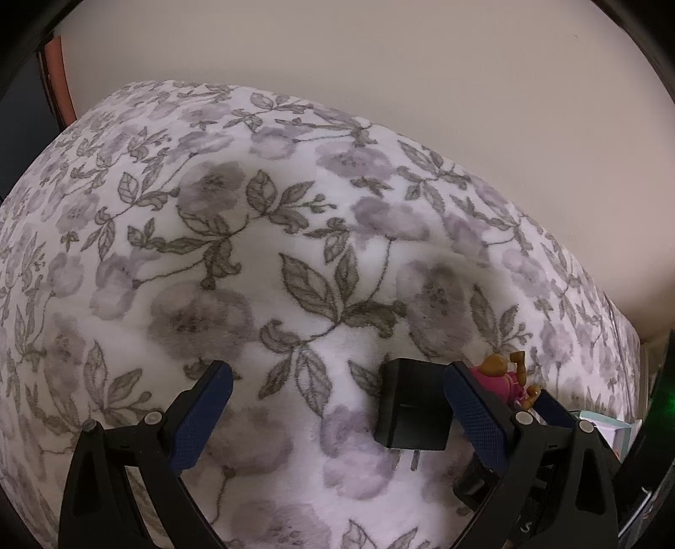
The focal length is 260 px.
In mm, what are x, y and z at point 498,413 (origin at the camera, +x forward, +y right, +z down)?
(71, 57, 43)

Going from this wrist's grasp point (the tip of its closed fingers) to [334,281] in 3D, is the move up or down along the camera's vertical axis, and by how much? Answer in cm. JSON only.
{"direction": "up", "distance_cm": 4.1}

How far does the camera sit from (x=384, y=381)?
15.1 centimetres

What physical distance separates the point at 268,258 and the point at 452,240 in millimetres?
158

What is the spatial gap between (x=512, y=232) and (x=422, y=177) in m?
0.120

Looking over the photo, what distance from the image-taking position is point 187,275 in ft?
0.526

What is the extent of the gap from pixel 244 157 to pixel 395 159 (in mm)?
155

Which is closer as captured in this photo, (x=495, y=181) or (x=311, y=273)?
(x=311, y=273)

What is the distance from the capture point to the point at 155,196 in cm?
18.2

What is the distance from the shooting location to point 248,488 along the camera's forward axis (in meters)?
0.114

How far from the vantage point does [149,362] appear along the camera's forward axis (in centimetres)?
13.1

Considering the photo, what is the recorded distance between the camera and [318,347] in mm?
157

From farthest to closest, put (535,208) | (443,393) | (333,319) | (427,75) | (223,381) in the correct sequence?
(535,208) → (427,75) → (333,319) → (443,393) → (223,381)

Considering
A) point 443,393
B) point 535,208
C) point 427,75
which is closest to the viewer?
point 443,393

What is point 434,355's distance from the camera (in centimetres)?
16.8

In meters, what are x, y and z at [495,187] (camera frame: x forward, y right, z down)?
(0.270, 0.204, -0.133)

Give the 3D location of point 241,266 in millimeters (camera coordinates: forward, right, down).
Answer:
(170, -65, -16)

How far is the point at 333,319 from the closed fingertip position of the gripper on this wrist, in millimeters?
40

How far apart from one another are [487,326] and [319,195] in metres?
0.177

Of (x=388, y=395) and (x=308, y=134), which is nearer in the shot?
(x=388, y=395)

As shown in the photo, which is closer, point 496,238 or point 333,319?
point 333,319

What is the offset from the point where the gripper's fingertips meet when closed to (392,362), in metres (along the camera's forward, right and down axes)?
(0.015, 0.033, 0.007)

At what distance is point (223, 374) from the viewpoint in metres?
0.102

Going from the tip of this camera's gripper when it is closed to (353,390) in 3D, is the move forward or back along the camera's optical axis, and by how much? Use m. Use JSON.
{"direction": "forward", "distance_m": 0.020}

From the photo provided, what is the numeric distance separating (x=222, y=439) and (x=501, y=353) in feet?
0.695

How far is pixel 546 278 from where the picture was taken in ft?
0.733
